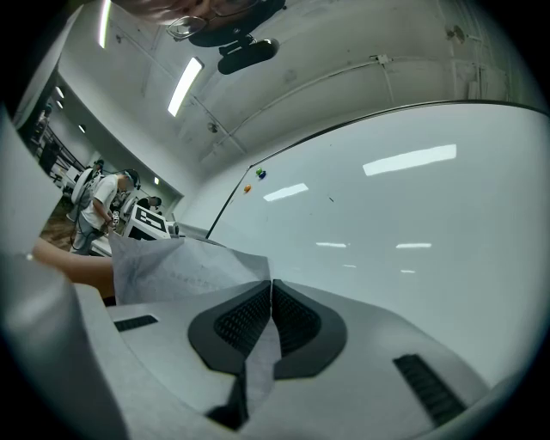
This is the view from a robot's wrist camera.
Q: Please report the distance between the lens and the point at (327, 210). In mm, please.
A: 183
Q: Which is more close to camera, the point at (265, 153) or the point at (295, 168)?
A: point at (295, 168)
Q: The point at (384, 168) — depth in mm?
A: 152
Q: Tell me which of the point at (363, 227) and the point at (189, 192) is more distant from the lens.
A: point at (189, 192)
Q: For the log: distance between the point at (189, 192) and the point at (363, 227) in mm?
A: 3607
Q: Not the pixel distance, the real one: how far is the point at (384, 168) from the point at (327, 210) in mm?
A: 109
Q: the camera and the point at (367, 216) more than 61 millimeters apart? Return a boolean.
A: true
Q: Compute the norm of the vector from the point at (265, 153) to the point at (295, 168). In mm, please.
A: 1542
